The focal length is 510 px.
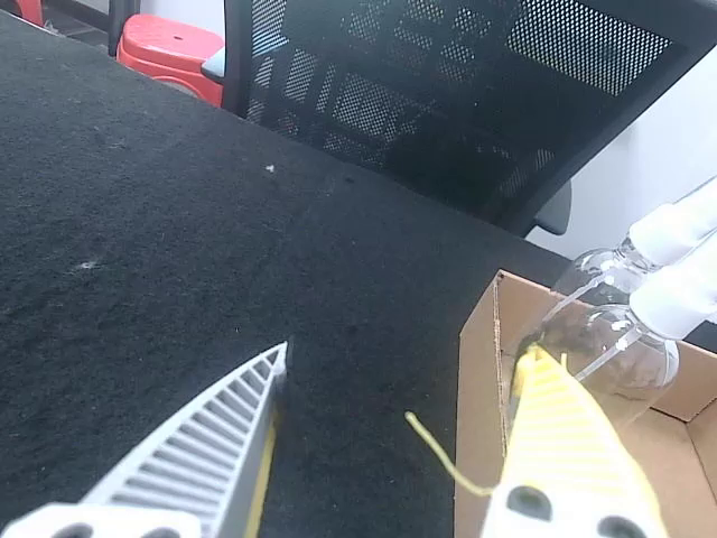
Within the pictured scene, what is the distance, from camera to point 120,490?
7.8 cm

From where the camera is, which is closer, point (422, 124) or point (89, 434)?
point (89, 434)

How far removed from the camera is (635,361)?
0.186 m

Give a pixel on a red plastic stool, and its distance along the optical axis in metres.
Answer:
(169,50), 1.113 metres

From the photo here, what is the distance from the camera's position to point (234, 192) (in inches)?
13.08

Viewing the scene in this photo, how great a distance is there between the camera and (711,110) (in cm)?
123.7

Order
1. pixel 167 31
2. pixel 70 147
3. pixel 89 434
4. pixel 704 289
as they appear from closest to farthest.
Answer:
pixel 704 289, pixel 89 434, pixel 70 147, pixel 167 31

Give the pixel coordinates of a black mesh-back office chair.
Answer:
[471, 79]

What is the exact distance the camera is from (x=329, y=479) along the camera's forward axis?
210 mm

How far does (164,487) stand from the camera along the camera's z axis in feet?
0.262

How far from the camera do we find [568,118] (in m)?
0.495

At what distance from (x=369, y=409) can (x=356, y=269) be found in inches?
3.91

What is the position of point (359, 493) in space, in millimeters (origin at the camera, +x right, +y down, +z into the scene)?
(5, 95, 210)

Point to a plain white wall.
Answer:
(672, 147)

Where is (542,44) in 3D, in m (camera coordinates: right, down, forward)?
(0.176, -0.194, 0.457)

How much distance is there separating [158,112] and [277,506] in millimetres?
290

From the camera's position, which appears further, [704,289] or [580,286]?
[580,286]

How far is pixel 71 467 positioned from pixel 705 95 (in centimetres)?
151.4

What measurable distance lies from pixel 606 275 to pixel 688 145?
1356 millimetres

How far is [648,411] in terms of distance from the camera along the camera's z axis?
303 mm
